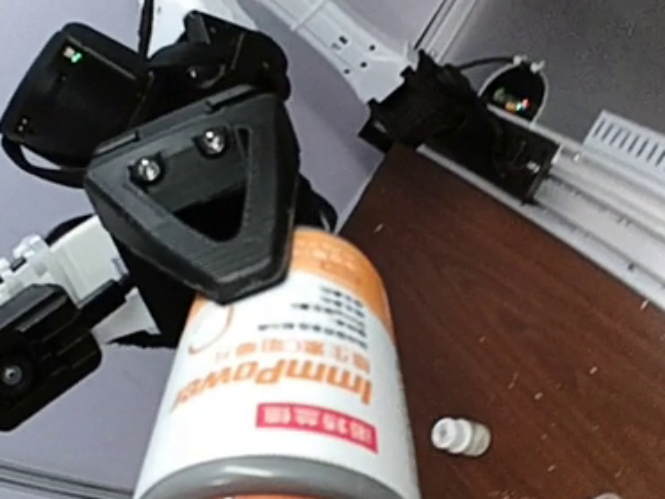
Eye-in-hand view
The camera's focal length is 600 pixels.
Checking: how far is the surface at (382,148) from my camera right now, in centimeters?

84.0

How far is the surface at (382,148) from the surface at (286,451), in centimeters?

77.9

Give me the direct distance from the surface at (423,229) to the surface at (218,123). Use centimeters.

52.3

